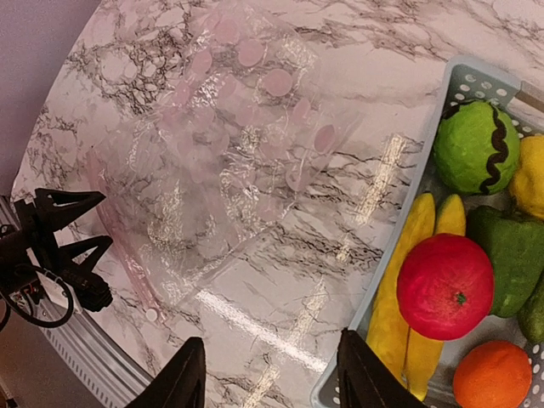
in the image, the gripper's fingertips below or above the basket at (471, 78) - below
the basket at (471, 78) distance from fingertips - 9 inches
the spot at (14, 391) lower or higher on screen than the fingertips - lower
